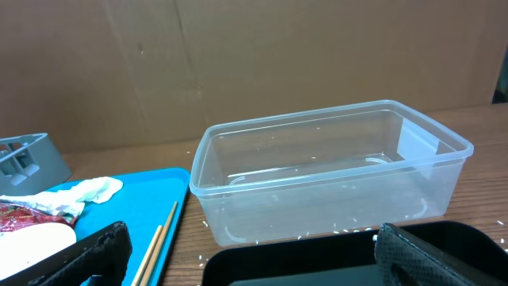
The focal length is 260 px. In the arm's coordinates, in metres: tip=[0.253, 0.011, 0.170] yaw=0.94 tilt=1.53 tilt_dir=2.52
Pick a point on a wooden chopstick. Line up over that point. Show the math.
Wooden chopstick: at (161, 239)
Going straight down, the gripper lands: below the picture
Error right in the picture ≈ -0.150 m
Error up in the picture ≈ 0.179 m
Picture right, in the arm's axes = (cos(yaw), sin(yaw)) = (cos(0.94), sin(0.94)) = (0.590, 0.808)
Picture up, in the arm's axes = (-sin(yaw), cos(yaw)) = (-0.808, 0.590)
Move = error right × picture right + error up × picture up = -0.150 × (0.590, 0.808) + 0.179 × (-0.808, 0.590) = (-0.233, -0.016) m
New position = tip + move = (0.253, 0.011) + (-0.233, -0.016) = (0.020, -0.005) m
Length of the move = √((-0.233)² + (-0.016)²) = 0.234 m
Lined up already (within 0.02 m)? 0.234 ≥ 0.02, so no
